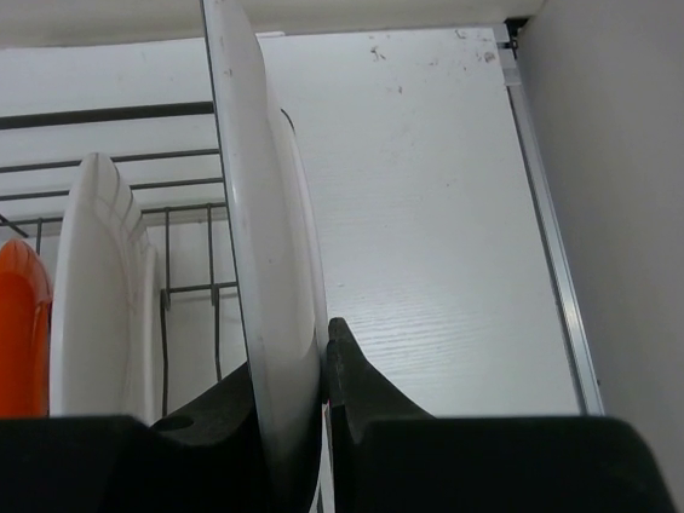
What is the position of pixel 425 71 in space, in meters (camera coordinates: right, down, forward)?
(0.072, -0.160, 0.419)

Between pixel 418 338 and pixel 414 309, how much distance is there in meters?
0.02

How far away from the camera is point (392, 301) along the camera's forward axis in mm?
356

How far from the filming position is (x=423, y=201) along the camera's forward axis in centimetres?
38.2

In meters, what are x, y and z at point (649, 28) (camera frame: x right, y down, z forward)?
(0.206, -0.153, 0.326)

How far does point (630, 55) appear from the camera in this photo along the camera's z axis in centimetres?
34.4

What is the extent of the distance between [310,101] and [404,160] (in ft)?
0.31

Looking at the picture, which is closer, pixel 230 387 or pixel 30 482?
pixel 30 482

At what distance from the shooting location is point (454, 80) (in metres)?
0.42

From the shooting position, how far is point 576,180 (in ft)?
1.32

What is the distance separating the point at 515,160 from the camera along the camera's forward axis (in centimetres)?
39.8

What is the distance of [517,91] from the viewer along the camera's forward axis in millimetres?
432

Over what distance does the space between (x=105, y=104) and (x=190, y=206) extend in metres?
0.12

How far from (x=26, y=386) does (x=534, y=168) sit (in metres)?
0.39

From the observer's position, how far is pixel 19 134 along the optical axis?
14.89 inches

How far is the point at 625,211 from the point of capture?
14.07 inches

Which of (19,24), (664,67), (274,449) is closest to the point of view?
(274,449)

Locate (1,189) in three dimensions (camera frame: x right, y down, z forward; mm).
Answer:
(-265, -52, 363)

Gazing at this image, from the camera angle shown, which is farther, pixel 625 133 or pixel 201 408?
pixel 625 133

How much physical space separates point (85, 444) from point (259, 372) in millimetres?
51

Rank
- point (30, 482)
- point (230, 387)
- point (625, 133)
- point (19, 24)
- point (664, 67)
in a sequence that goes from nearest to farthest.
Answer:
point (30, 482) < point (230, 387) < point (664, 67) < point (625, 133) < point (19, 24)

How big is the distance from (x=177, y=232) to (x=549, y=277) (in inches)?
11.29

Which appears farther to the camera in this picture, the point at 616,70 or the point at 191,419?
the point at 616,70
